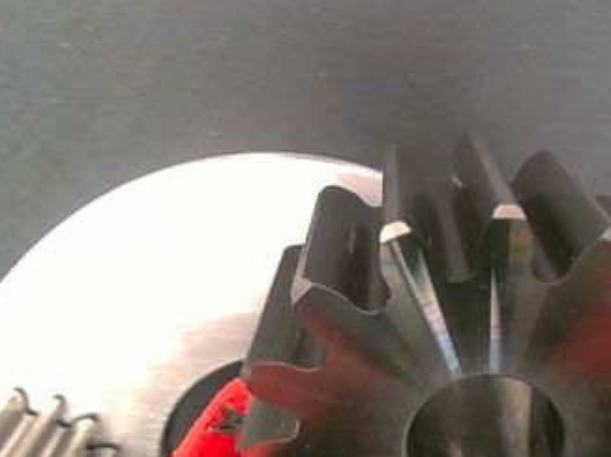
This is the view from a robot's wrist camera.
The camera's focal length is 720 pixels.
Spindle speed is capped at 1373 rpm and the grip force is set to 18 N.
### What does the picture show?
A close-up of a shiny toothed metal gear and a round silver disc on a dark grey surface, with a red object between them and part of another toothed metal piece at the lower left.

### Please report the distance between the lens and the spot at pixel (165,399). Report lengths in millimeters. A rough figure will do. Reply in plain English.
From the viewpoint of this photo, the spot at pixel (165,399) is 168 mm away.

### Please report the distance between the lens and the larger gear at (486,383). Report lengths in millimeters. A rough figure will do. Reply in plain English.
The distance from the camera to the larger gear at (486,383) comes out to 73 mm.

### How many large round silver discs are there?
One

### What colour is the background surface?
Dark grey

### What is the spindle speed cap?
1373 rpm

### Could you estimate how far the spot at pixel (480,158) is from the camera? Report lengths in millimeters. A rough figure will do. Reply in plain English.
The depth of the spot at pixel (480,158) is 80 mm.

